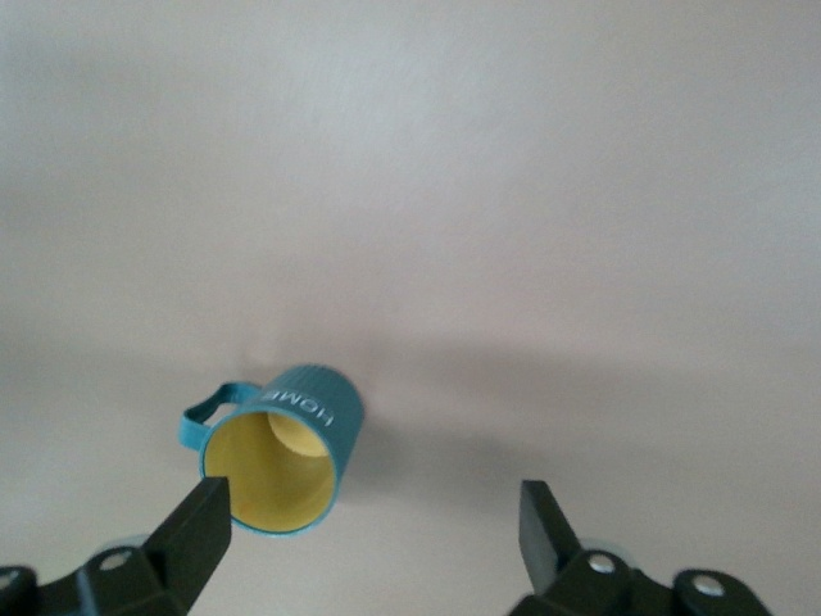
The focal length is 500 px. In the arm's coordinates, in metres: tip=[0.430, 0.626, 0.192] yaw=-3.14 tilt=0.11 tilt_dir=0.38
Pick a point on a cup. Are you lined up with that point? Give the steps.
Cup: pixel (284, 452)
Where the gripper would land: (424, 346)
Offset right in the picture ≈ -0.105 m
Offset up in the picture ≈ -0.079 m
Picture right, in the arm's axes = (cos(yaw), sin(yaw)) = (cos(-3.14), sin(-3.14)) = (-1.000, -0.002)
Picture up, in the arm's axes = (-sin(yaw), cos(yaw)) = (0.002, -1.000)
Move = offset right × picture right + offset up × picture up = -0.105 × (-1.000, -0.002) + (-0.079) × (0.002, -1.000) = (0.105, 0.079) m
Goal = tip + move = (0.430, 0.626) + (0.105, 0.079) = (0.535, 0.705) m
Distance to move = √(0.105² + 0.079²) = 0.131 m
Lined up (within 0.02 m)? 0.131 ≥ 0.02, so no
